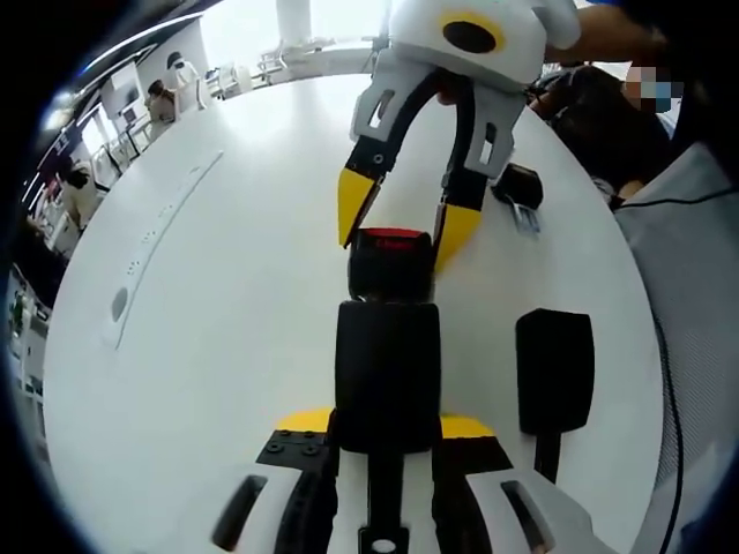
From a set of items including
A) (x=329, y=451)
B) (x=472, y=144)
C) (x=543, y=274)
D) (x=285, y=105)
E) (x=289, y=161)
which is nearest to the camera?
(x=329, y=451)

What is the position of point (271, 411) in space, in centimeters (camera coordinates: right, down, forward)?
(-6.4, 6.7, 12.0)

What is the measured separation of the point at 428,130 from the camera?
0.25 meters

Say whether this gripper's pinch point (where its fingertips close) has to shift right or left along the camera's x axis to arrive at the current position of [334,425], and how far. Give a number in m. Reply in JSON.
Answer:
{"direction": "left", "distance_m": 0.023}

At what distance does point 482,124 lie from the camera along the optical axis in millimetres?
107

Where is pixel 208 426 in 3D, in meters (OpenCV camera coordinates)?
(-0.112, 0.084, 0.111)

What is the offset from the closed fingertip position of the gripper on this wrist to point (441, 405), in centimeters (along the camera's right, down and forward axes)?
(3.0, 0.3, 0.9)

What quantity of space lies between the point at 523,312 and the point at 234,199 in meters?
0.27

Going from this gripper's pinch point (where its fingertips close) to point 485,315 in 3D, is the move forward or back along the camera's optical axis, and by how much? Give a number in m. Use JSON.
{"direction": "forward", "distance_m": 0.032}

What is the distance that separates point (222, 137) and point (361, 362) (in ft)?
1.43

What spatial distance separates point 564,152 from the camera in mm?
267

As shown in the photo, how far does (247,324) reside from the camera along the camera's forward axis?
0.14 metres

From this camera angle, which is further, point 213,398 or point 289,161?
point 289,161

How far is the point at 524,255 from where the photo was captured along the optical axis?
17.0 centimetres

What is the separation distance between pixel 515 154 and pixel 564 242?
0.485 feet

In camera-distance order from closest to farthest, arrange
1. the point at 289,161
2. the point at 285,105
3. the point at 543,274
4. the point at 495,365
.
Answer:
the point at 495,365 → the point at 543,274 → the point at 289,161 → the point at 285,105

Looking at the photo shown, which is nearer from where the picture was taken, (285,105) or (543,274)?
(543,274)

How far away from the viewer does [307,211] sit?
7.37 inches

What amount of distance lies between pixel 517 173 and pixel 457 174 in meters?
0.11

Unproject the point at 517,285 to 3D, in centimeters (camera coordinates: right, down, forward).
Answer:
(9.8, -0.8, 15.8)

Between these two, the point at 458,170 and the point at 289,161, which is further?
the point at 289,161

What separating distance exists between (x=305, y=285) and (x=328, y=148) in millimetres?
176

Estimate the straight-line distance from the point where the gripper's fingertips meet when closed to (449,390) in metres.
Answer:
0.04

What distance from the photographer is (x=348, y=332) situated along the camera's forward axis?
0.340 ft

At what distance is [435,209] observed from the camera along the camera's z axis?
0.19 m

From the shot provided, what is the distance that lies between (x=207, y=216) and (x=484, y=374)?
27.7 centimetres

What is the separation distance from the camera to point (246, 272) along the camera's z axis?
16.1 cm
